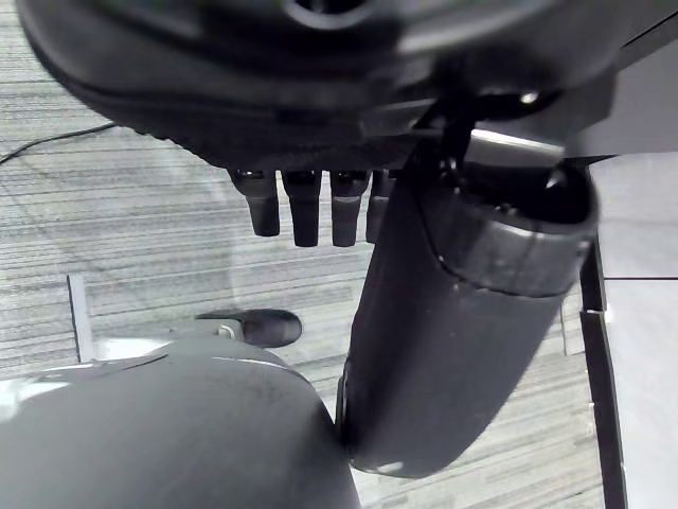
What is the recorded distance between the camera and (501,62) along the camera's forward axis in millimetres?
43

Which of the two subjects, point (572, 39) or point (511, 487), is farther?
point (511, 487)

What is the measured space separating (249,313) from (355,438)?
57.3 cm

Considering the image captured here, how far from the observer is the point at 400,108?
0.050 m

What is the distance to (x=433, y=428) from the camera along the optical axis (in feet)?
0.216

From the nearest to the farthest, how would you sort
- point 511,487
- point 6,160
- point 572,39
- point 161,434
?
point 572,39 < point 161,434 < point 6,160 < point 511,487

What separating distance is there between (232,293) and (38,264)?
320mm

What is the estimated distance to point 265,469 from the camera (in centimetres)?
8.5

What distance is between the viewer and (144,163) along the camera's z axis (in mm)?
581

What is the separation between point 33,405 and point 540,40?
6.43 inches

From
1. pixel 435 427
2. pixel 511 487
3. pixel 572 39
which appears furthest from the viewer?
pixel 511 487

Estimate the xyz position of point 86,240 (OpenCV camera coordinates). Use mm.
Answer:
(-469, -46, 561)

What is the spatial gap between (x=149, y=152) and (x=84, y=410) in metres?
0.617

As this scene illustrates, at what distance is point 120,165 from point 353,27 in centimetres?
69.3

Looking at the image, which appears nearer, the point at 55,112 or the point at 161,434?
the point at 161,434

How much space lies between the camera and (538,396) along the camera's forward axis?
768mm

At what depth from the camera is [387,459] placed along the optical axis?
7.3 centimetres

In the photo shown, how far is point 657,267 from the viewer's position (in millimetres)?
629

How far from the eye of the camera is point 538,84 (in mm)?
45

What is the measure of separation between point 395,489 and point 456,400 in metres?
0.742

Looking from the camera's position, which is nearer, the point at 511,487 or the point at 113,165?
the point at 113,165

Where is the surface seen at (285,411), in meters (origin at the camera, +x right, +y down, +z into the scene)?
(-0.023, 0.047, 0.104)

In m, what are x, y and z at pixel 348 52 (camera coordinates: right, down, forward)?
(-0.001, -0.028, 0.042)
